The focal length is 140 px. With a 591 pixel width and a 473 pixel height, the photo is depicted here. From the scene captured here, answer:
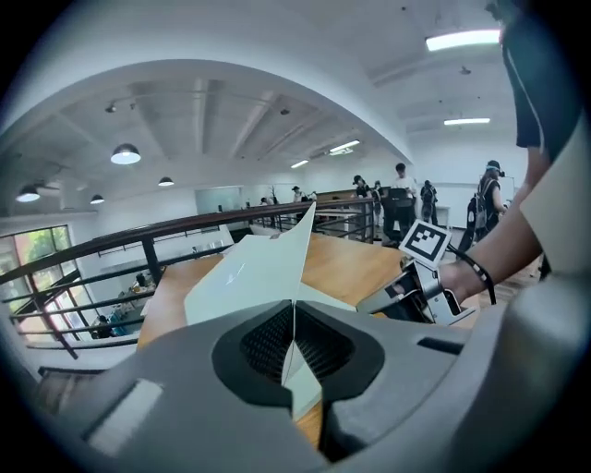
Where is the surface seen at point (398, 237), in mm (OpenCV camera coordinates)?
(1696, 64, 1932)

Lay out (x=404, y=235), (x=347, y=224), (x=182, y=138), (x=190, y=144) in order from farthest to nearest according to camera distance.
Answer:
(x=190, y=144) → (x=182, y=138) → (x=347, y=224) → (x=404, y=235)

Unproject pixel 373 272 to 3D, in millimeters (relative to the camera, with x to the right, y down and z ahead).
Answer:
(290, 138, 453)

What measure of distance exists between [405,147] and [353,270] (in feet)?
15.07

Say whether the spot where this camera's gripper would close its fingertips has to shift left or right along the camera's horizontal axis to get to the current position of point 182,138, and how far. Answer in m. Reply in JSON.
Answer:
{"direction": "left", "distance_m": 3.652}

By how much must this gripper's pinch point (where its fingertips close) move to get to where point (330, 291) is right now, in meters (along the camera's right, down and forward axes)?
(0.099, 0.114, 0.270)

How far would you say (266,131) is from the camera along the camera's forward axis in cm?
405.5

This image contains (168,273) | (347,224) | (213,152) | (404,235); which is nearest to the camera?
(168,273)

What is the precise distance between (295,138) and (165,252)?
6673mm

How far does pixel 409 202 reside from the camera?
165.3 centimetres

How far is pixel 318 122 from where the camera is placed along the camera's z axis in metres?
3.53

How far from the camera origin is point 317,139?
4.62m

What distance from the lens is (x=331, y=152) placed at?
4.79 m

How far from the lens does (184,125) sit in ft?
8.98

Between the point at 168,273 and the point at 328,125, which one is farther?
the point at 328,125

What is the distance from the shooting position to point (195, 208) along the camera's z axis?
5149mm

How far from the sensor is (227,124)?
132.57 inches

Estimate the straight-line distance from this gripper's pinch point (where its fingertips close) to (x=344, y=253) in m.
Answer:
0.60

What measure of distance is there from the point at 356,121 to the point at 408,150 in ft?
10.23

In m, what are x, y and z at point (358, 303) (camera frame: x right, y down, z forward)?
(0.115, 0.123, 0.217)

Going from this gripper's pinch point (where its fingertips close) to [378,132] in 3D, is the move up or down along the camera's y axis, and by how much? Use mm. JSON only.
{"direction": "up", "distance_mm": 1771}

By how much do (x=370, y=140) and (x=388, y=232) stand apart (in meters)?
4.48

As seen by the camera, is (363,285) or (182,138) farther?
(182,138)

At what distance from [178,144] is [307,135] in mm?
4627

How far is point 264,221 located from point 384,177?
16.812ft

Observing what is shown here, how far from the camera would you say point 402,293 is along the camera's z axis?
0.17 metres
